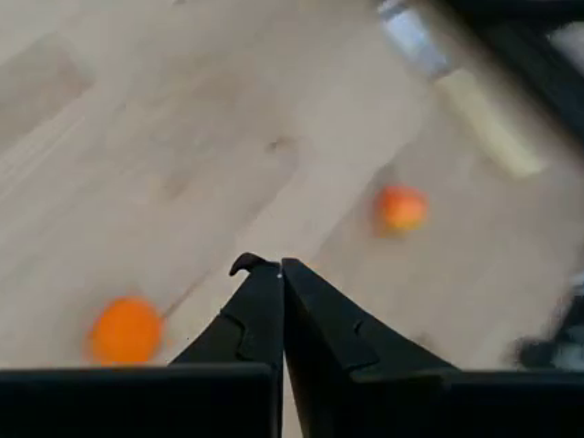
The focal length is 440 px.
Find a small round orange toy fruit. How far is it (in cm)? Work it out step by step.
Pixel: (125, 336)
Edge pixels: (97, 319), (156, 348)
Span in pixels = √((156 − 97)² + (348 − 319)²) = 66 px
Actual span ≈ 3.6 cm
Depth = focal length × actual span ÷ span in pixels = 440 × 3.6 ÷ 66 = 24.0 cm
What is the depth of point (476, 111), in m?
0.381
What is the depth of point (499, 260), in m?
0.351
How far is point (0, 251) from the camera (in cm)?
25.7
